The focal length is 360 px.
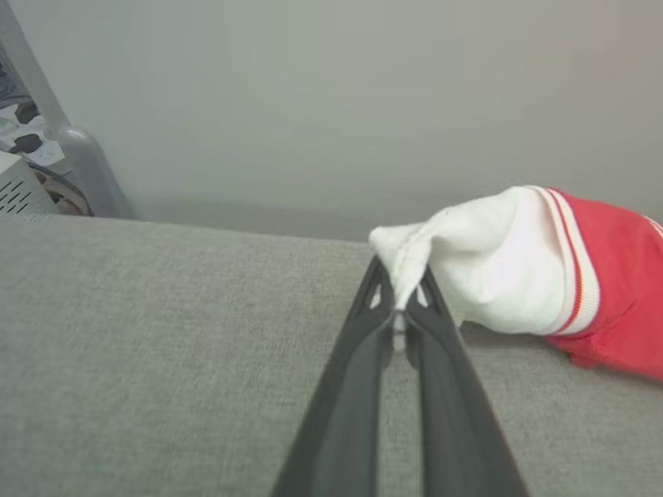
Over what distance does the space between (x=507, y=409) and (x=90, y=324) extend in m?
0.17

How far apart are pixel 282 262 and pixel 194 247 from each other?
0.04 meters

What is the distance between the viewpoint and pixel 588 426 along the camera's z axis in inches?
5.10

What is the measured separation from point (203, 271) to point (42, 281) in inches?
2.48

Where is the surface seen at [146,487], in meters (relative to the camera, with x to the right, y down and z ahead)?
(-0.055, 0.071, 0.113)

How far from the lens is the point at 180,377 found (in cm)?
13.6

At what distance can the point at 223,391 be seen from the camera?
5.25 inches

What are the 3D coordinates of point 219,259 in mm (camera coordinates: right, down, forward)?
(-54, 5, 183)

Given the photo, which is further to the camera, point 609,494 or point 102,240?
point 102,240

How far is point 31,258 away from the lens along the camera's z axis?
17.3 centimetres

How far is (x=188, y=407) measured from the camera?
12.9 centimetres

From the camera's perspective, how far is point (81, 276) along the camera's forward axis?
0.17 metres

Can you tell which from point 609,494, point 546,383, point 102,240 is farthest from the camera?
point 102,240

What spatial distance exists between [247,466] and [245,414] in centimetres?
1.6

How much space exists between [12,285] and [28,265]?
0.01 meters

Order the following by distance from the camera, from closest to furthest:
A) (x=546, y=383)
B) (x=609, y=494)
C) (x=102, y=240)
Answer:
(x=609, y=494) → (x=546, y=383) → (x=102, y=240)

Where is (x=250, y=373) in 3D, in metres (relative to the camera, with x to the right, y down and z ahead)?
(-0.029, 0.047, 0.138)

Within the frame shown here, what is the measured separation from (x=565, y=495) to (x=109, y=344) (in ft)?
0.57

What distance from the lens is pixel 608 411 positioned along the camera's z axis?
0.440 feet

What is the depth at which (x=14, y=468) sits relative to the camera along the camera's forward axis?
0.377ft

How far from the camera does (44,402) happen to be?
0.422 ft

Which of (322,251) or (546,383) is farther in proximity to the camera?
(322,251)

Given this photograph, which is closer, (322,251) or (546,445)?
(546,445)
